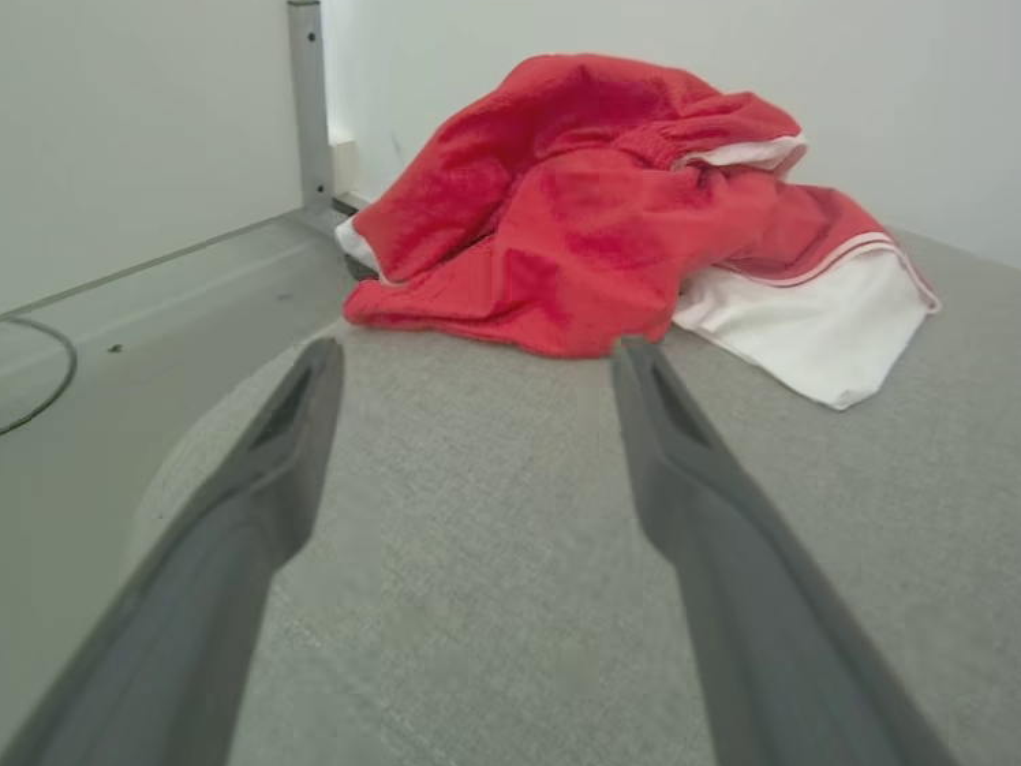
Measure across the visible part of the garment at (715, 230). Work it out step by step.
True span ≈ 29.8 cm
Opposite edges: (401, 176), (909, 264)
Apparent span = √((909 - 401)² + (264 - 176)²) = 516 px
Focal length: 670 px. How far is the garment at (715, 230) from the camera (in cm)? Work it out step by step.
Depth = focal length · true span / apparent span = 670 · 29.8 / 516 = 38.7 cm
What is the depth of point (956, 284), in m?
0.411
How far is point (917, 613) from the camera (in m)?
0.226
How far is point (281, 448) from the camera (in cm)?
8.3
